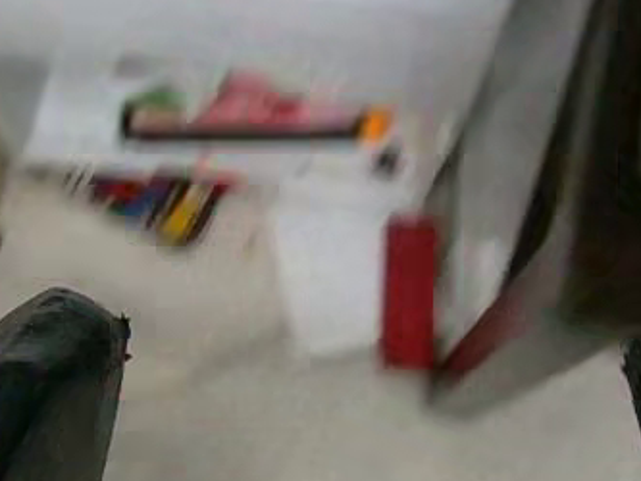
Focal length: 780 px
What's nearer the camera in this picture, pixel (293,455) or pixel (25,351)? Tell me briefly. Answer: Of pixel (293,455) and pixel (25,351), the lower depth value goes to pixel (25,351).
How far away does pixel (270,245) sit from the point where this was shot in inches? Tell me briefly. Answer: Pixel (270,245) sits 27.9 inches from the camera.
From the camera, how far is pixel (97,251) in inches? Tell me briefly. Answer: In camera coordinates, pixel (97,251) has a depth of 28.3 inches.
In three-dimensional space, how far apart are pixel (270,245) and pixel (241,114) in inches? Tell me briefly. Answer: Pixel (270,245) and pixel (241,114) are 4.8 inches apart.
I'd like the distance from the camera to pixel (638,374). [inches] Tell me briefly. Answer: In camera coordinates, pixel (638,374) has a depth of 4.0 inches.
